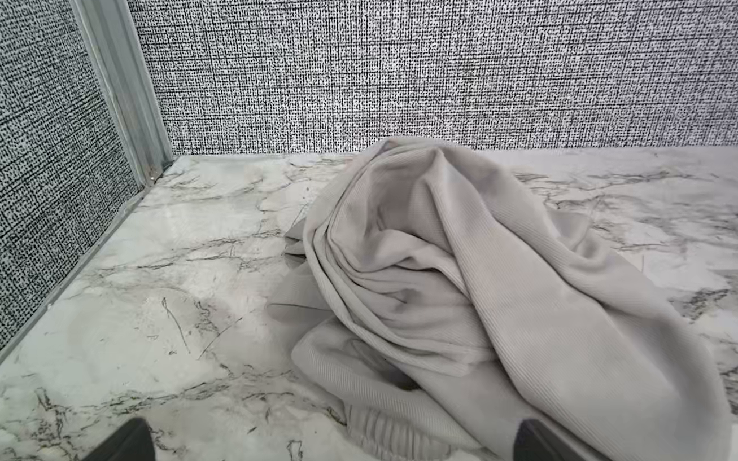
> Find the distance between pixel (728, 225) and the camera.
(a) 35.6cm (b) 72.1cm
a
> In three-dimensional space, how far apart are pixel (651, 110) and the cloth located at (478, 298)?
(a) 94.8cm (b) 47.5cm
b
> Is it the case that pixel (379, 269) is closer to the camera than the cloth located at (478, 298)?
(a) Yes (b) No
b
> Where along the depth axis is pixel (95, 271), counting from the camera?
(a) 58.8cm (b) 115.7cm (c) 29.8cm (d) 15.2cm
c
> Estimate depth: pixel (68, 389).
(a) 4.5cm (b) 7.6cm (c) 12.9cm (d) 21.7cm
d
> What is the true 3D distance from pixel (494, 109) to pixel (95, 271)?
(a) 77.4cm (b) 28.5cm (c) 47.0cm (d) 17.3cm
c
